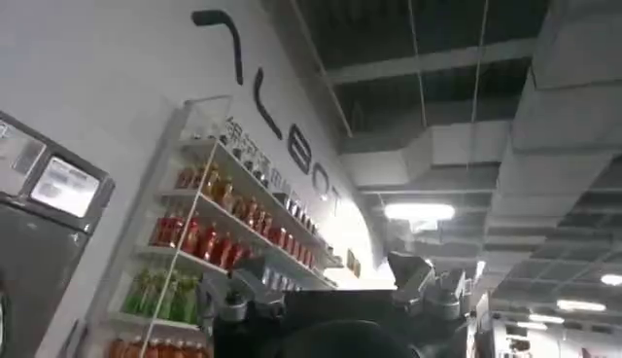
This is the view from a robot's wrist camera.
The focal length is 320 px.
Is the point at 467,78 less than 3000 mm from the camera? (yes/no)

no

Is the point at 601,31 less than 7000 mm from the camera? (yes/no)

yes

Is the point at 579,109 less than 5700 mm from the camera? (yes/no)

yes

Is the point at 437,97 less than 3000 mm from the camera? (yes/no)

no

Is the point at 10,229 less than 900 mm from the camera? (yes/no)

yes

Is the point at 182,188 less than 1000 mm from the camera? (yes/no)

no

